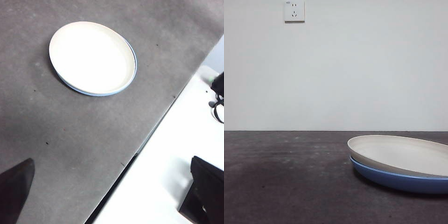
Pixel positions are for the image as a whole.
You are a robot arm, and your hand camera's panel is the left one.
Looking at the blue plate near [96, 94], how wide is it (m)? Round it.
About 0.21 m across.
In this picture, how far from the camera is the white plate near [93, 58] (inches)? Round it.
I'd say 21 in.
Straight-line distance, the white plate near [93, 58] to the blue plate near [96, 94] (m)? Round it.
roughly 0.11 m
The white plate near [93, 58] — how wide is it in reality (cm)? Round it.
About 21 cm.
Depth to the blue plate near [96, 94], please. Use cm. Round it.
Around 47 cm.
